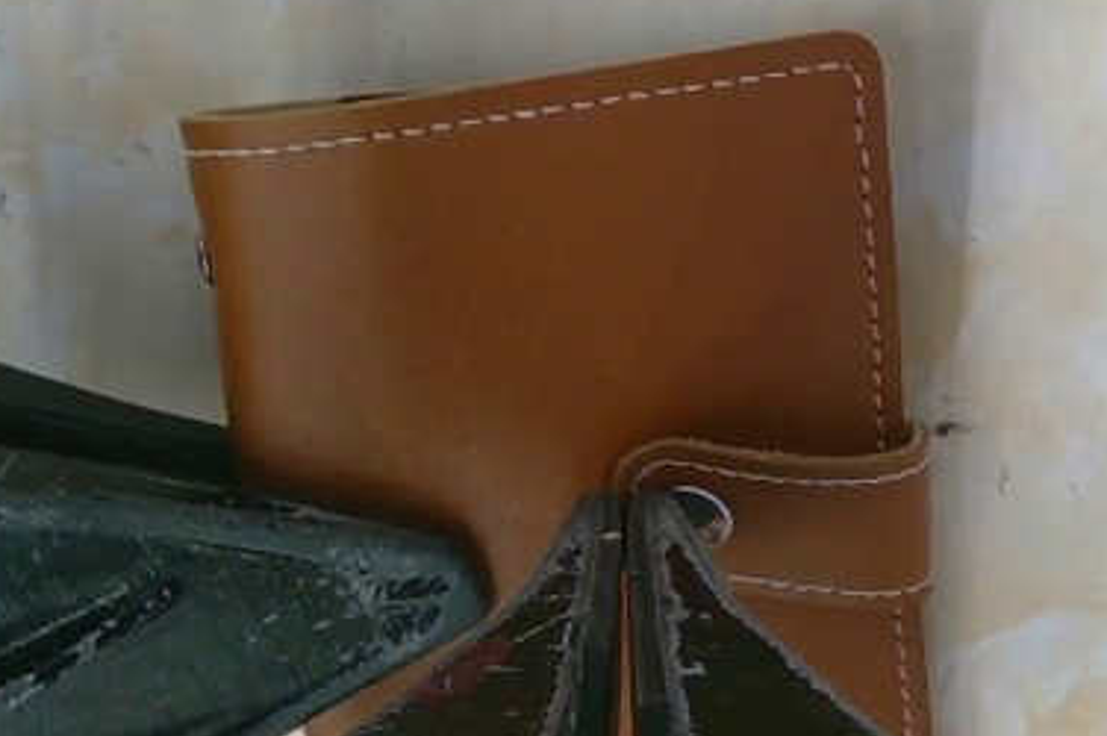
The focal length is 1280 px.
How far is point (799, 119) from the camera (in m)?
0.138
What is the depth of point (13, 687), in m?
0.133
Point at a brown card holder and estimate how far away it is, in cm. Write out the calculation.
Pixel: (557, 278)
Endpoints: (251, 475), (902, 391)
Size in pixels = √((902 - 251)² + (475 - 391)²) = 656 px
Real size ≈ 7.6 cm
Depth = focal length × real size / size in pixels = 1280 × 7.6 / 656 = 14.8 cm
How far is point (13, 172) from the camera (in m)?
0.193
